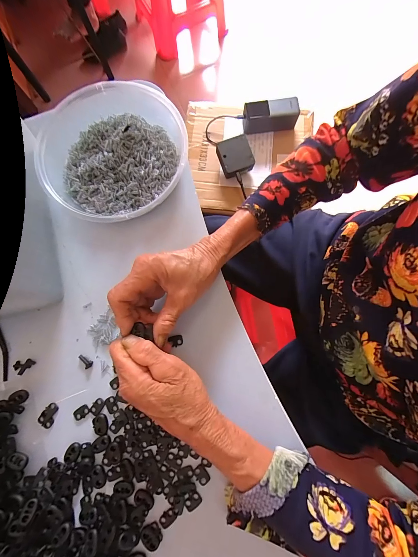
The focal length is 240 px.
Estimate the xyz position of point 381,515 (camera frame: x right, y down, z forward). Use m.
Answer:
(0.147, 0.203, 0.206)

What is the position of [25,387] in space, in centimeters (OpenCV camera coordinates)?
(-21.6, 12.8, 28.2)

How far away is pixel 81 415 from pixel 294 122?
2.415 ft

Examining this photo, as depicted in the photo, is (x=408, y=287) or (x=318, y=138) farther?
(x=318, y=138)

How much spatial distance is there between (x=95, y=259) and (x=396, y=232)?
1.160 feet

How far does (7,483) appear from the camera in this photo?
261 millimetres

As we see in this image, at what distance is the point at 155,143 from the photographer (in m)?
0.317

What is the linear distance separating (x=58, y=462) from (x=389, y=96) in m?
0.516

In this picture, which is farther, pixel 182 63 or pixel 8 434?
pixel 182 63

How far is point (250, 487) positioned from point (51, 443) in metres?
0.225

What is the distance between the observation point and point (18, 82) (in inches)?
45.68

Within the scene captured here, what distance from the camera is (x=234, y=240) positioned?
10.60 inches

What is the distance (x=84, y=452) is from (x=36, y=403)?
0.262ft

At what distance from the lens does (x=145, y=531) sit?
0.817ft

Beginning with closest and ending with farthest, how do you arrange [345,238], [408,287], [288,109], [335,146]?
1. [408,287]
2. [335,146]
3. [345,238]
4. [288,109]

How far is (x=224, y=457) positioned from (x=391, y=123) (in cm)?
35.1

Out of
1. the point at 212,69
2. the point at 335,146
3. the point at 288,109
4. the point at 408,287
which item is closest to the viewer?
the point at 408,287

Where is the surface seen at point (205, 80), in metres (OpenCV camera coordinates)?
(-0.020, -1.124, 1.366)

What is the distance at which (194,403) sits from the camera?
8.39 inches

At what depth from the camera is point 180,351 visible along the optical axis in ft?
0.952

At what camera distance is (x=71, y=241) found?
32.1 cm

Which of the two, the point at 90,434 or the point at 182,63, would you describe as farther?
the point at 182,63

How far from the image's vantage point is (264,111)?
585mm
